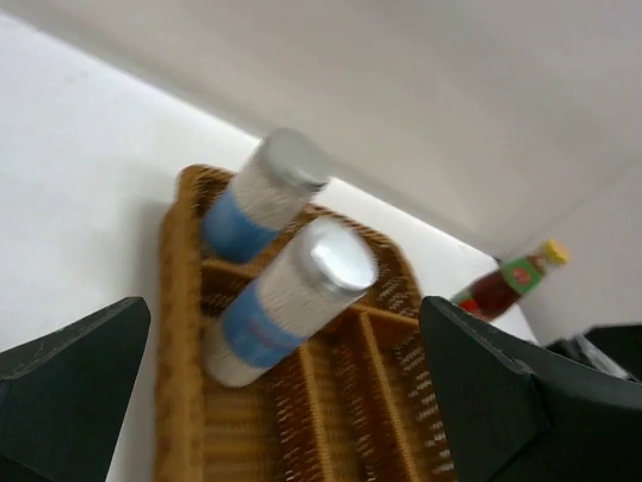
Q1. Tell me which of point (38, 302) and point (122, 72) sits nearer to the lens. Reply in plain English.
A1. Comparing how far point (38, 302) and point (122, 72) are from the camera, the nearer is point (38, 302).

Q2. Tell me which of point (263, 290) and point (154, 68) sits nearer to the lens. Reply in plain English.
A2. Comparing how far point (263, 290) and point (154, 68) are from the camera, the nearer is point (263, 290).

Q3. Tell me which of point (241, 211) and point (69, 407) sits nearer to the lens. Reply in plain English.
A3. Comparing how far point (241, 211) and point (69, 407) are from the camera, the nearer is point (69, 407).

